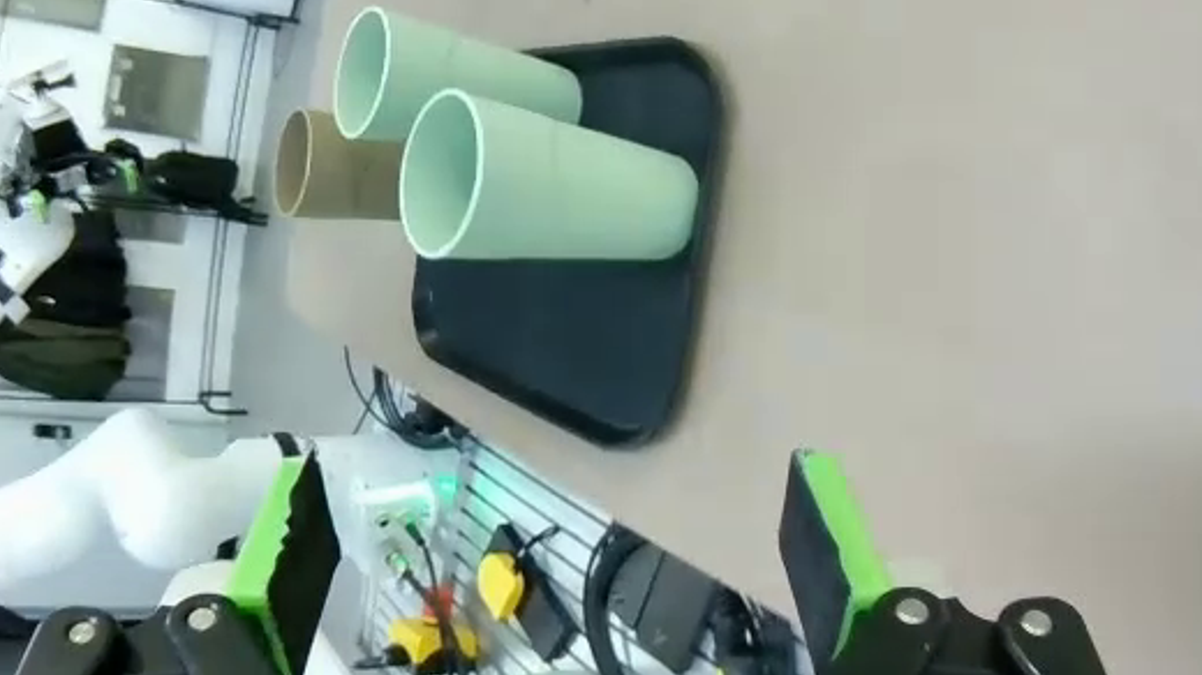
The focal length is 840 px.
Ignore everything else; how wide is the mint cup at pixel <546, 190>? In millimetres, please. About 74 millimetres
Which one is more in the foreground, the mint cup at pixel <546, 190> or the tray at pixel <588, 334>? The mint cup
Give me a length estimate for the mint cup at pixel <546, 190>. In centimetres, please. About 17.2 centimetres
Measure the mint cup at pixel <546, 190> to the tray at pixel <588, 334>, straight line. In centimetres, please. About 17.7 centimetres
